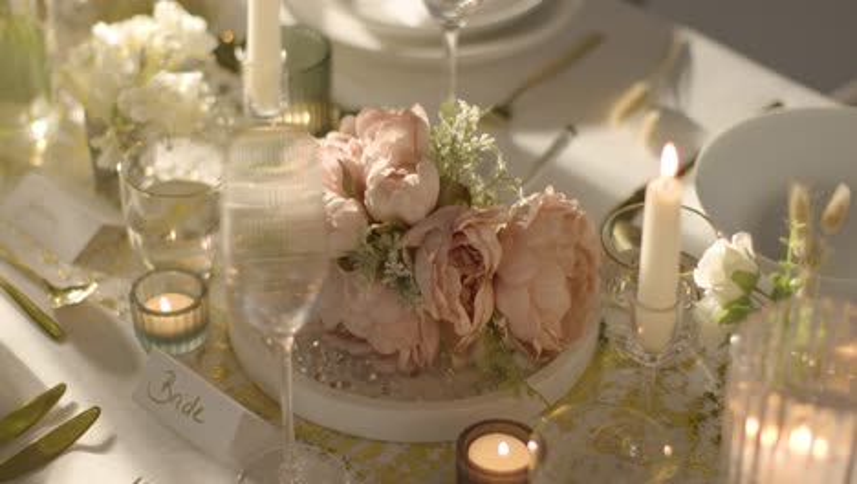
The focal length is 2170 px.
The estimate for the length of the place card at (202, 411) is 10 centimeters.
The direct distance between the white round cake stand at (409, 413) and the place card at (202, 411) works out to 15 centimeters.
The distance from the camera to the place card at (202, 411) comes out to 153 centimeters.
The clear drinking glass at (173, 202) measures 7 centimeters across.
